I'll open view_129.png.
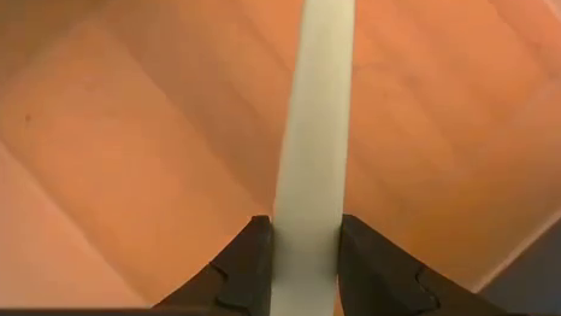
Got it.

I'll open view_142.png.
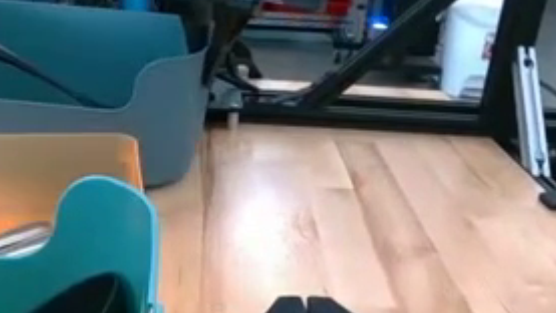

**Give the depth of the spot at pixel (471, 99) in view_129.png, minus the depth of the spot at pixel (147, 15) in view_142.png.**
-39.3 centimeters.

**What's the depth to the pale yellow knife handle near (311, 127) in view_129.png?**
9.7 centimeters.

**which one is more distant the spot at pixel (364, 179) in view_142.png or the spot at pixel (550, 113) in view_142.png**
The spot at pixel (550, 113) in view_142.png.

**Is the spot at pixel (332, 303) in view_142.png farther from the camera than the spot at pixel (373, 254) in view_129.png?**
Yes.

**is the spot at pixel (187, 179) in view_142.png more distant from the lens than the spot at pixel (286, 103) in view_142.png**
No.

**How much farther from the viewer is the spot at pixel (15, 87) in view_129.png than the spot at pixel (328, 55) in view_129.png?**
7.9 centimeters.

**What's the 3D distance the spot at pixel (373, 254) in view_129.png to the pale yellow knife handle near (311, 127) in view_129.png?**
3.4 centimeters.

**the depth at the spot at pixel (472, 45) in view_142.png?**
376.3 centimeters.

